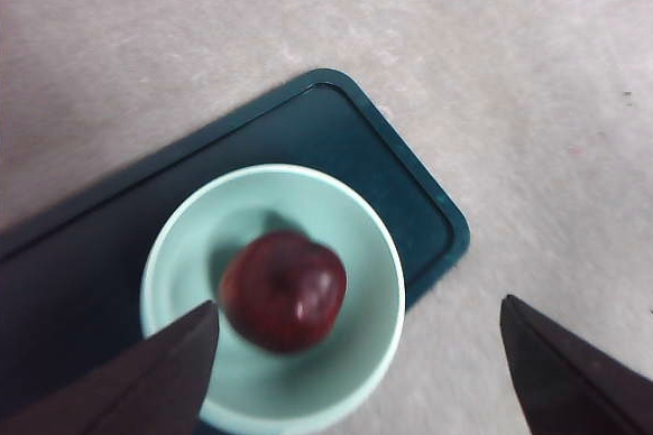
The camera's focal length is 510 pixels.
Prompt: how should u move the fingers to reach the teal bowl at (369, 341) (side, height, depth)
[millimeters] Just the number. Use signs: + is right and up and forward.
Response: (3, -90, 109)

Prompt: Measure the gap from the fingertips to the dark tray at (380, 162). [millimeters] Just the number.
Response: 229

Prompt: how much do we shift the wrist sideways to center the fingers on the plum at (283, 292)
[millimeters] Just the number. Positive means right.
Response: -38

Prompt: What is the forward (approach-axis) distance from the jaw tips to the plum at (283, 292)? [millimeters] Just the number.
Response: 103

